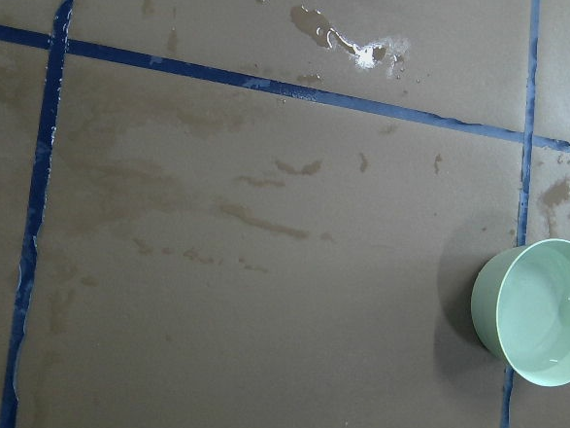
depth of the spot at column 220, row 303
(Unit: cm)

Approximately 33.1 centimetres

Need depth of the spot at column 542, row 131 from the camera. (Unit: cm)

Approximately 42.2 centimetres

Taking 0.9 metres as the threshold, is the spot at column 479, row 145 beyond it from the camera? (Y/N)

N

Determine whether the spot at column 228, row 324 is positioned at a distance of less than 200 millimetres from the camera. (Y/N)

N

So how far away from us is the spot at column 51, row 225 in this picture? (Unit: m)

Approximately 0.299 metres

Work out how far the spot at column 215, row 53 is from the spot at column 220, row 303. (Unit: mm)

Approximately 184 millimetres

